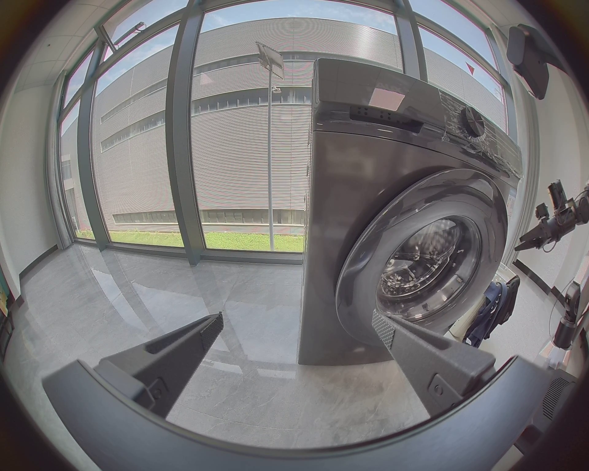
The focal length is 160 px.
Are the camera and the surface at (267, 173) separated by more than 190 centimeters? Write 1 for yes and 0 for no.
0

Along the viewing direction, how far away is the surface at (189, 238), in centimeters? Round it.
Maybe 100 centimeters.

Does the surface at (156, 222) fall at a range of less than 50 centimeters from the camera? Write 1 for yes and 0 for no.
0

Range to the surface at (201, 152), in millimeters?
Looks like 894 millimeters.

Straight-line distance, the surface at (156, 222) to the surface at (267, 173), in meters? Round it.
They're about 1.06 meters apart.

